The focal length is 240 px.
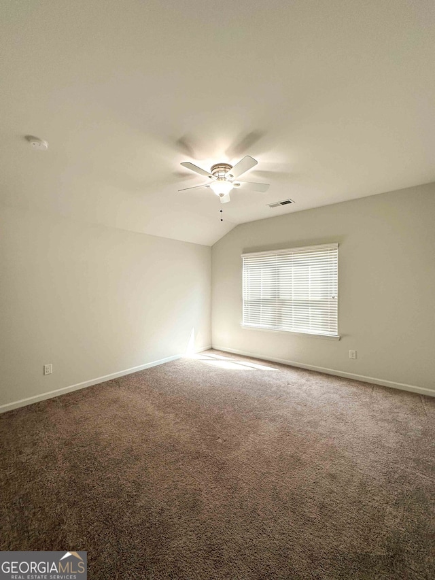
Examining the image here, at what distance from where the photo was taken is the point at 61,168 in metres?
2.44

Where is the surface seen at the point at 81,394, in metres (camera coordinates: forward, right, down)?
(3.17, -1.82, 1.39)

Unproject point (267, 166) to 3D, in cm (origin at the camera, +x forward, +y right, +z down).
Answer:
(257, 54, -134)

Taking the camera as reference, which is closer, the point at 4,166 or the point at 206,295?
the point at 4,166

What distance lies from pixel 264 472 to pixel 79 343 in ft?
9.38

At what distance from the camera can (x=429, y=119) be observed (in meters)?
1.86

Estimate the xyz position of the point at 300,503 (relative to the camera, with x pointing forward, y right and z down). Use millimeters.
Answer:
(1541, 539, 1382)

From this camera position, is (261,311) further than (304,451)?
Yes

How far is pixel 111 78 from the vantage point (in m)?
1.45

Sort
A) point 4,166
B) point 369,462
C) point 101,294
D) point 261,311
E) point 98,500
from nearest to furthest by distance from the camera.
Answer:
point 98,500 < point 369,462 < point 4,166 < point 101,294 < point 261,311

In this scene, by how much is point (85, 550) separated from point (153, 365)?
307 centimetres

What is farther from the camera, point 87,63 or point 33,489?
point 33,489

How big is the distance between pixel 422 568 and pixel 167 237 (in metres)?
4.53

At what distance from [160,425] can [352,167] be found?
3.45 metres

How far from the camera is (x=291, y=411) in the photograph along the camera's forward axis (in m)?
2.71

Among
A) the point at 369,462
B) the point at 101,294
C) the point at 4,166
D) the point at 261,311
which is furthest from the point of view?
the point at 261,311

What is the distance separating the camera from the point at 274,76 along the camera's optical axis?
1466mm

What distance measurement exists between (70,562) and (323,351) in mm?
3681

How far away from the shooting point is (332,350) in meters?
3.81

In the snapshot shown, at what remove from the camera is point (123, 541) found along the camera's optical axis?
1.30 meters

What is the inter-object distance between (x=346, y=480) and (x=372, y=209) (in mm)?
3334

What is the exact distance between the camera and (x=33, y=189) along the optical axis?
268cm

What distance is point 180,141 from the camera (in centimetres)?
207
